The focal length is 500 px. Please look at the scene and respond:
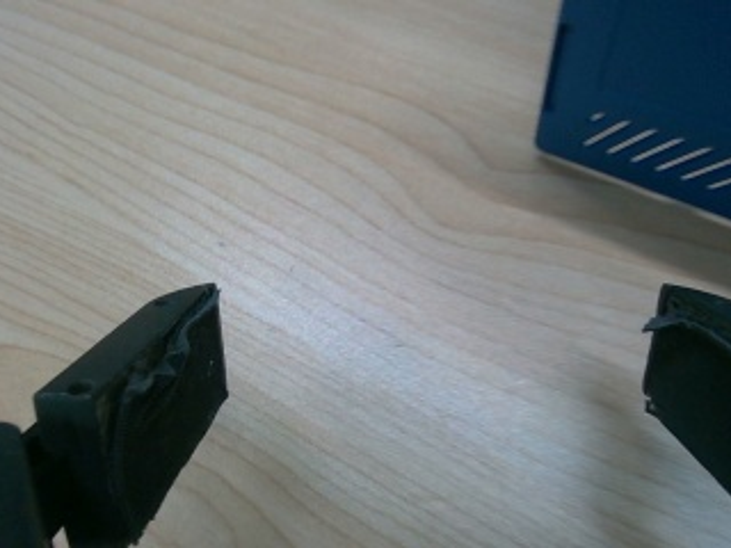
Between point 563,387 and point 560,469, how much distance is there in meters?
0.02

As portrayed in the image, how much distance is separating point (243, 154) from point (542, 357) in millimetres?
111

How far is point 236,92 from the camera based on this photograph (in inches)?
6.98

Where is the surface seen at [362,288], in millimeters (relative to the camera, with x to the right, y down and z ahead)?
(-1, 4, 132)

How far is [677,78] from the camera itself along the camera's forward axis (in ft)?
0.34

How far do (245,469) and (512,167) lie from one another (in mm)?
108

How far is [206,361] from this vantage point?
8.6 cm

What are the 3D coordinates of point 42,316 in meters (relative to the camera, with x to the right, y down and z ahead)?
(-0.091, 0.012, 0.144)

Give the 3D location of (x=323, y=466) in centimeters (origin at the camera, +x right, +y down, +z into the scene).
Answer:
(-0.9, 4.4, 11.2)

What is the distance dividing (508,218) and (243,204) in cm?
7.9

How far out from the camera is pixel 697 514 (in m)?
0.10

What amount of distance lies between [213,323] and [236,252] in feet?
0.19

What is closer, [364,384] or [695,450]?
[695,450]

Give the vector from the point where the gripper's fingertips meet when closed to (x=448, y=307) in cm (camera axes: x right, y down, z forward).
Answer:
(0.7, 0.2, 1.4)

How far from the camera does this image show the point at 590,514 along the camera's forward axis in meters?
0.10

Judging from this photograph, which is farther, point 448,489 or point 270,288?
point 270,288

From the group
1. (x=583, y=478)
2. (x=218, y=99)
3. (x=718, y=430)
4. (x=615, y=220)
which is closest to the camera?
(x=718, y=430)

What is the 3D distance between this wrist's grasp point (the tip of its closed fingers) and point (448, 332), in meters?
0.01

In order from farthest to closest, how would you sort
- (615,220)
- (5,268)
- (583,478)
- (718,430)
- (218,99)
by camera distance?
(218,99) > (5,268) > (615,220) > (583,478) > (718,430)

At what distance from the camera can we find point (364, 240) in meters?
0.14

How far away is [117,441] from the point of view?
6.2 centimetres

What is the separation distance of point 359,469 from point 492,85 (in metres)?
0.12

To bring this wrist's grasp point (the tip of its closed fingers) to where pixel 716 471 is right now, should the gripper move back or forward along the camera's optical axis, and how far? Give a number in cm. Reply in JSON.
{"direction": "back", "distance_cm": 4.0}

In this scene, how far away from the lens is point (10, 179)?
173 mm

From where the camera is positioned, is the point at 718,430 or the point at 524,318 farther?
the point at 524,318

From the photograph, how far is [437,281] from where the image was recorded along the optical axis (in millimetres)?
130

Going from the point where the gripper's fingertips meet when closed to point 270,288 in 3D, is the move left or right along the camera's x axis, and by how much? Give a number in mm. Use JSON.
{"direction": "left", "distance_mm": 40}
